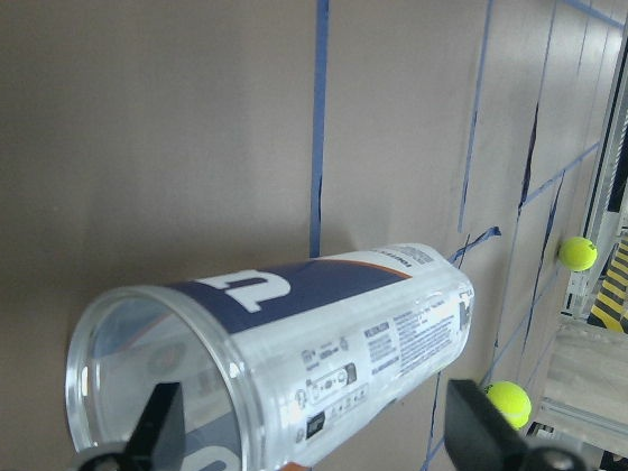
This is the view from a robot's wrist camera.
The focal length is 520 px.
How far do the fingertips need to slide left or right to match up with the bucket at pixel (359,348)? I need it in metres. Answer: Right: 0.016 m
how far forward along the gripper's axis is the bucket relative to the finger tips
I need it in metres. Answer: ~0.022 m
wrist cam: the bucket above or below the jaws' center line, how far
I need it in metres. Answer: Up: 0.007 m
